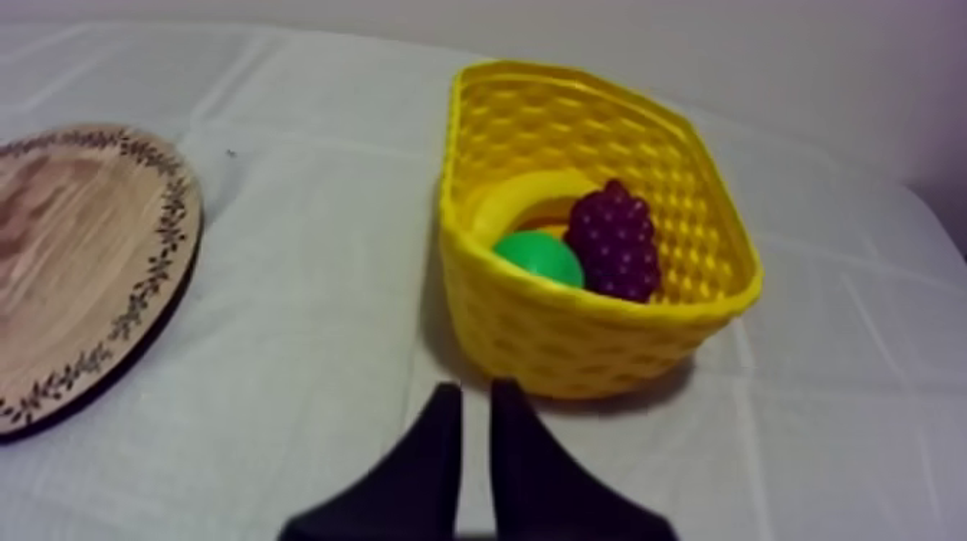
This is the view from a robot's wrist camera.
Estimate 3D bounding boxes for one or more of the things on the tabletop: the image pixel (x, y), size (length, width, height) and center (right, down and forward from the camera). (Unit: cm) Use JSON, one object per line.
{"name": "yellow plastic basket", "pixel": [508, 118], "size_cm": [22.2, 18.0, 10.5], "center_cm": [6.0, -2.7, 34.5]}

